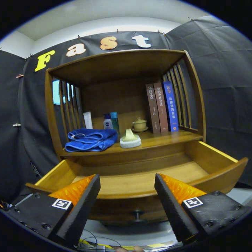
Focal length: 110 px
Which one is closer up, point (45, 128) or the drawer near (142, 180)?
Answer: drawer near (142, 180)
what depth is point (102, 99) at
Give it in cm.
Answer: 67.9
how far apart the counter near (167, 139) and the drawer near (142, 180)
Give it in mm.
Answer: 188
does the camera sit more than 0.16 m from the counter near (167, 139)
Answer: yes
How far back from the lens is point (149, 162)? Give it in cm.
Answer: 44.9
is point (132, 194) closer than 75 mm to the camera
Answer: no
